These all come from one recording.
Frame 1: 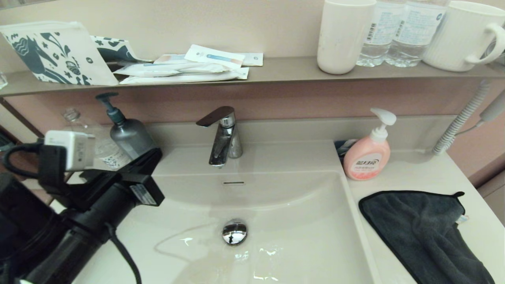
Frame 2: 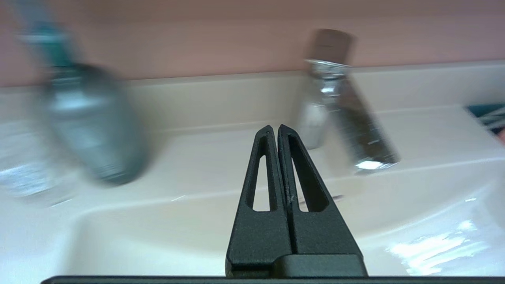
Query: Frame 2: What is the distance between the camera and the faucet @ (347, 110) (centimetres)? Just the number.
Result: 25.7
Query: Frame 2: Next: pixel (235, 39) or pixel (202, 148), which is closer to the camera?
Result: pixel (235, 39)
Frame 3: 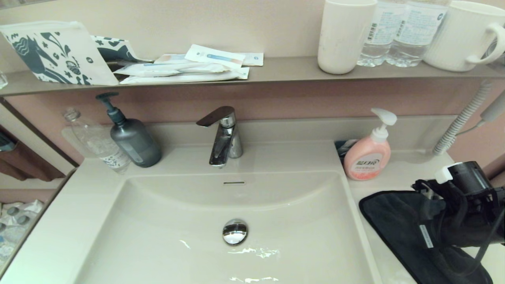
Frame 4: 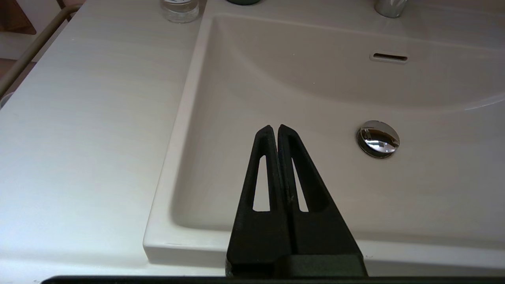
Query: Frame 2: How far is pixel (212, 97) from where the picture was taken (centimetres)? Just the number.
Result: 34.9
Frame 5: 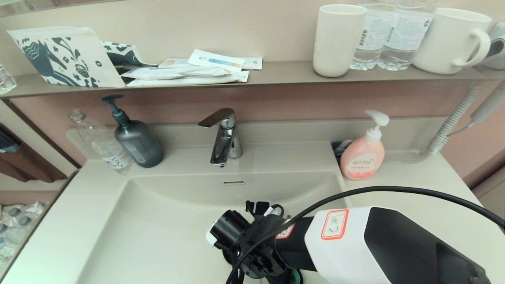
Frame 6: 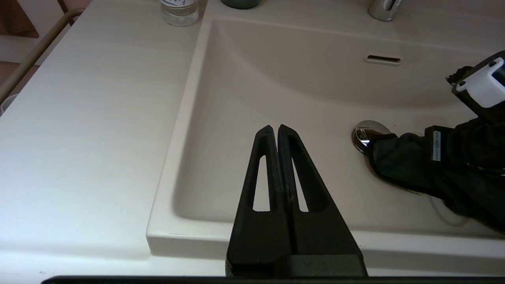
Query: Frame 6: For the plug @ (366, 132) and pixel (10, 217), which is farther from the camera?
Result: plug @ (366, 132)
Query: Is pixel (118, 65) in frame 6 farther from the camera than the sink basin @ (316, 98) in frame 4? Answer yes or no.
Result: no
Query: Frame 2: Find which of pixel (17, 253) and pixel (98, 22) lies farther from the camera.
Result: pixel (17, 253)
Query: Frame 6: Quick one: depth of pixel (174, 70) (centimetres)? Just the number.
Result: 41.4
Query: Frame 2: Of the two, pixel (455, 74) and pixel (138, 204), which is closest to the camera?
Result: pixel (138, 204)
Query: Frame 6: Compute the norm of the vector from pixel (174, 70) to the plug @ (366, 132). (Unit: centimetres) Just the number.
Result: 34.3
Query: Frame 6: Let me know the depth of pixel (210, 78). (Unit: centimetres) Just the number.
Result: 36.2
